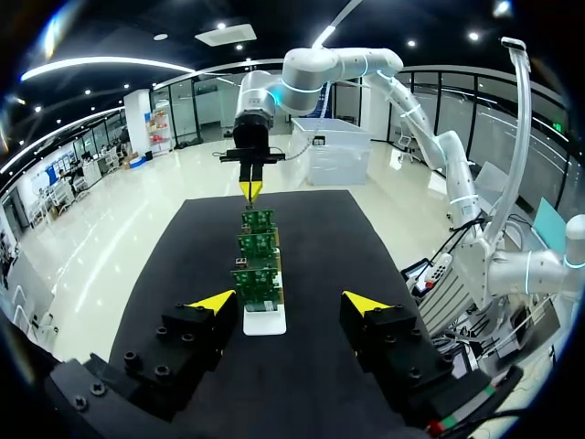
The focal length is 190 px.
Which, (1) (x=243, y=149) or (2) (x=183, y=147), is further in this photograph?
(2) (x=183, y=147)

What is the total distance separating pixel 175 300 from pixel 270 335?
0.230m

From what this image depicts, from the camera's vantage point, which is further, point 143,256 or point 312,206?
point 143,256

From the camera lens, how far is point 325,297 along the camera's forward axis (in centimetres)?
38.0

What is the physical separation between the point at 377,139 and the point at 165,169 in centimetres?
559.3

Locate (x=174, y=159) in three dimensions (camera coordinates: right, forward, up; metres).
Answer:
(-3.086, 4.046, 1.618)

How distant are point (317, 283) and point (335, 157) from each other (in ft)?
7.227

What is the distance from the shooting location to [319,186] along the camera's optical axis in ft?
8.336

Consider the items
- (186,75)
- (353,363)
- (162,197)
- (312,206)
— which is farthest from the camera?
(186,75)

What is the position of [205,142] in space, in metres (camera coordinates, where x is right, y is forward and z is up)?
(-2.659, 4.935, 2.396)

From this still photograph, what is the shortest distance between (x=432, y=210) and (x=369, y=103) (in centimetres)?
374.8

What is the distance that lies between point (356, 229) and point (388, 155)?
459.2 cm

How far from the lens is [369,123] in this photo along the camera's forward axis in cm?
459.8

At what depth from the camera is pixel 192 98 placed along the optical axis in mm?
4212

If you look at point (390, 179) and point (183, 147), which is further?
point (183, 147)

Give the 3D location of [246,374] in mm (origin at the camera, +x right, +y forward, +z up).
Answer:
(-82, 243, -257)

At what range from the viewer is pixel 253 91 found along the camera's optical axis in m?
0.356

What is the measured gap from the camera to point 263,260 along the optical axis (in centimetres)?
34.2

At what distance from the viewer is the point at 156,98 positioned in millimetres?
3884

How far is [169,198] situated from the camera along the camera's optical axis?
241.0 centimetres

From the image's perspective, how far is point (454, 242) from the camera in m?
0.475

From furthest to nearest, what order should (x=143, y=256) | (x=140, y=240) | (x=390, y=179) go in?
(x=390, y=179) > (x=140, y=240) > (x=143, y=256)

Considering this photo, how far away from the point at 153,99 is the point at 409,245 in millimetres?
7263
